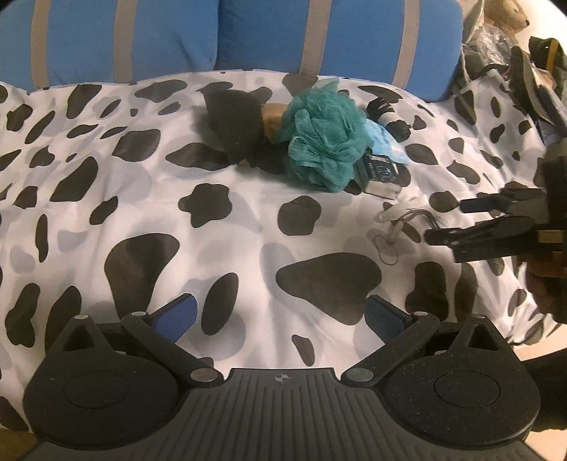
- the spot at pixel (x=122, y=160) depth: 28.6 centimeters
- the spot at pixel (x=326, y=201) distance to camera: 31.0 centimeters
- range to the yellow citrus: not in this picture
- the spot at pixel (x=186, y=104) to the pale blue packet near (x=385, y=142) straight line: 31.7 centimeters
